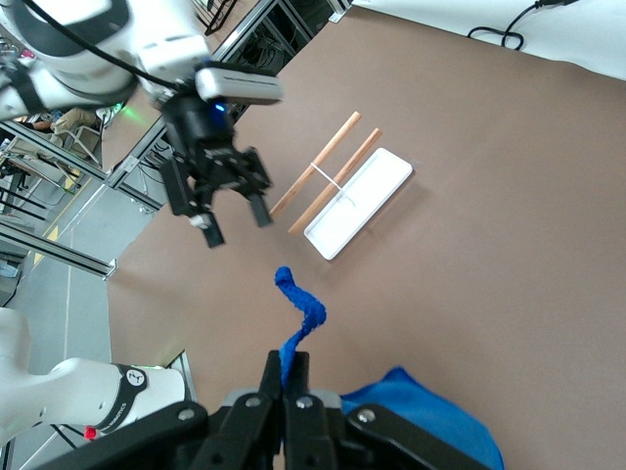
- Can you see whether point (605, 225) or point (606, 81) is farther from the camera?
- Point (606, 81) is the farther one.
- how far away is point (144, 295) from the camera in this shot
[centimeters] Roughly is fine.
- Looks like 109 cm.
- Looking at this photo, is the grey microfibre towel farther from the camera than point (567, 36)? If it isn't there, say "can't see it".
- can't see it
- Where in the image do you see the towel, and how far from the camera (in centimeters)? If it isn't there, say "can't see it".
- (425, 416), 27 cm
